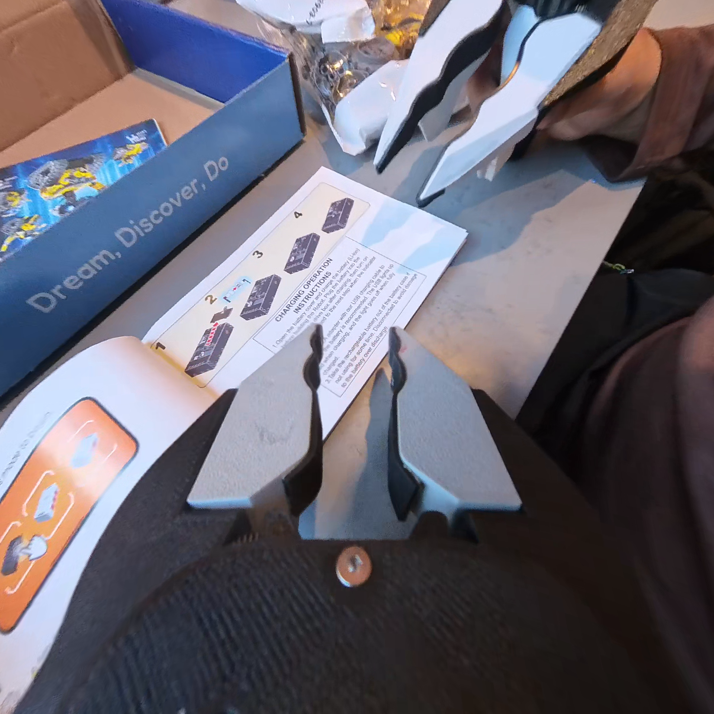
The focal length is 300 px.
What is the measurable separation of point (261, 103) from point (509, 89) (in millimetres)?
165

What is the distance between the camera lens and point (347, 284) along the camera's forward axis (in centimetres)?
20.2

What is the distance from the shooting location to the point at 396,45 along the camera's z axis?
9.61 inches

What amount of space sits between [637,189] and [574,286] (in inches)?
4.50

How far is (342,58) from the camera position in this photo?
24.7cm

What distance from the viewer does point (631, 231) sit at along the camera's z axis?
0.620 m

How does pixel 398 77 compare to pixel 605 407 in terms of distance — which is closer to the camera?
pixel 605 407

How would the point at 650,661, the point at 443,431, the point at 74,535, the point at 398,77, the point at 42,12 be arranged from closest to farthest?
the point at 650,661
the point at 443,431
the point at 74,535
the point at 398,77
the point at 42,12

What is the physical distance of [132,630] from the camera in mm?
43

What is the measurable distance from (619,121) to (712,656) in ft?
1.001

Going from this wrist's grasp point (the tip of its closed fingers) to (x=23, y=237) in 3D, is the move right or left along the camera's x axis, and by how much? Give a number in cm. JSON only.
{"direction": "left", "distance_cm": 24.8}

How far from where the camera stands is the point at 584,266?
0.675ft

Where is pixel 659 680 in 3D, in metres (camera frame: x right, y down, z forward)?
(0.042, 0.045, 0.042)

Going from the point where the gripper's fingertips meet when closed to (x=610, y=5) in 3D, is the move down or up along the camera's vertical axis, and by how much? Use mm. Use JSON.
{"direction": "up", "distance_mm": 140}

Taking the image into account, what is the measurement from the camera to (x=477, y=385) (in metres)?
0.175

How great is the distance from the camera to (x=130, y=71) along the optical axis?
0.310m

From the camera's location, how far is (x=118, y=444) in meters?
0.134

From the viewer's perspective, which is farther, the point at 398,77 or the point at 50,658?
the point at 398,77

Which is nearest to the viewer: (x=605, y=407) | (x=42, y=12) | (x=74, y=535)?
(x=74, y=535)

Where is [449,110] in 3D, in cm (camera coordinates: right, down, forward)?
(6.0, -16.0, 19.5)

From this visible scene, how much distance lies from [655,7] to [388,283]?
1.602 feet

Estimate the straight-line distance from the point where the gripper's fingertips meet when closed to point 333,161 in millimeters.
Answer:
184

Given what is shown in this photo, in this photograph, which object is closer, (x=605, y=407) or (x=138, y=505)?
(x=138, y=505)

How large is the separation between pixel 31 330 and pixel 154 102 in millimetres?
263

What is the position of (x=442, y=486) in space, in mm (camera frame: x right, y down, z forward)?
(19, 29, 66)

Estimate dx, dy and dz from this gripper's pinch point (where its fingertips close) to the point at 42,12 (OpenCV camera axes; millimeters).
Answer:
(-267, -278, 102)

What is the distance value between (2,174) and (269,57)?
0.801 feet
